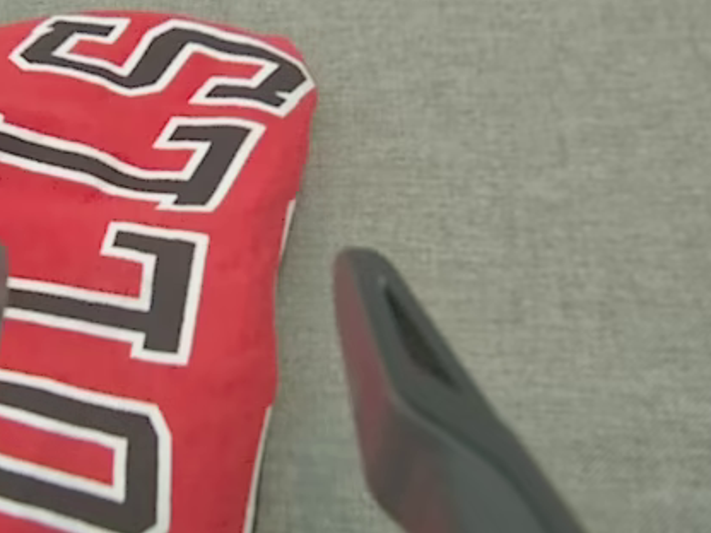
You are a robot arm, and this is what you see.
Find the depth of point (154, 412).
The camera is 14.4 centimeters from point (154, 412).
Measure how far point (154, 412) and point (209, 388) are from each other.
I'd say 1.1 centimeters.
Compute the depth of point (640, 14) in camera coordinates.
Roughly 22.7 centimeters from the viewpoint.
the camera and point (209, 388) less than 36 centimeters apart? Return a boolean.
true
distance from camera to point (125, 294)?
Approximately 15.3 centimeters.
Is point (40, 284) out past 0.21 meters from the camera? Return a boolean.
false
